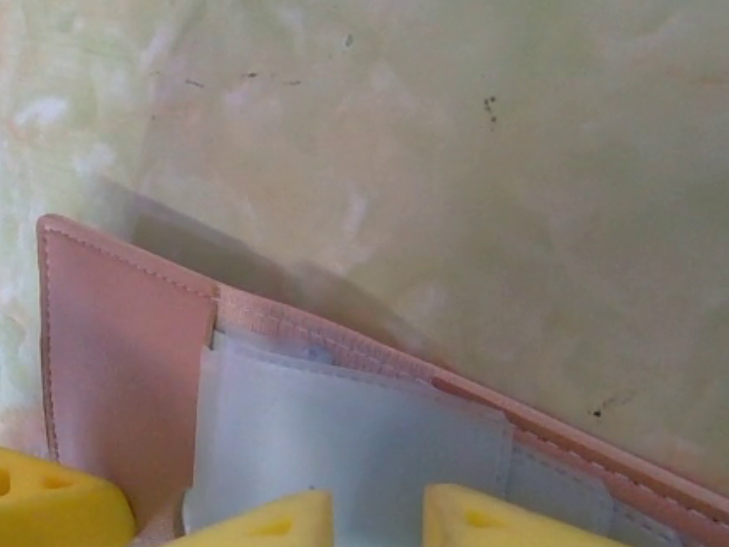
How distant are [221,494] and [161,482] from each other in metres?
0.021

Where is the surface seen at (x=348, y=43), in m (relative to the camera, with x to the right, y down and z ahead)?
(-0.003, -0.037, 0.107)

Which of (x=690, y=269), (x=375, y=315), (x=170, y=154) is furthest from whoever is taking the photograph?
(x=170, y=154)

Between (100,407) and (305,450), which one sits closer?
(305,450)

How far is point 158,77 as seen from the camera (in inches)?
5.53

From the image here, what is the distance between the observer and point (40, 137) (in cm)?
17.5

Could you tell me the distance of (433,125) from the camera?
98 millimetres

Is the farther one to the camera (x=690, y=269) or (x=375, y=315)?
(x=375, y=315)

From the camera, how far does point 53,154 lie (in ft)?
0.562

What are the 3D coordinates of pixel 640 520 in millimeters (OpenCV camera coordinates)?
(34, 30, 82)

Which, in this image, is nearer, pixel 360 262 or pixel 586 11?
pixel 586 11

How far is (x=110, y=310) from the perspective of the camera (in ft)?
0.485

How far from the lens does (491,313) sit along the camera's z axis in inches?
3.69

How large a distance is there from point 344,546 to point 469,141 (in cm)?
6.7

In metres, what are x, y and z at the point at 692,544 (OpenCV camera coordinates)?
(0.039, 0.032, 0.078)

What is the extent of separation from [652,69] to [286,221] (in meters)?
0.065

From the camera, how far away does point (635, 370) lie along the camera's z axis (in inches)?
3.22

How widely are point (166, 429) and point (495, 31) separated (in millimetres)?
102

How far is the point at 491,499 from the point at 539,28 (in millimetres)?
61

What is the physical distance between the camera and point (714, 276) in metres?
0.076

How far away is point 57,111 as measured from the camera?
0.169 meters

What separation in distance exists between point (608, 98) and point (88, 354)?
0.419 ft

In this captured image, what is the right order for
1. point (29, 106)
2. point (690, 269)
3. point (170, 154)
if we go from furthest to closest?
1. point (29, 106)
2. point (170, 154)
3. point (690, 269)
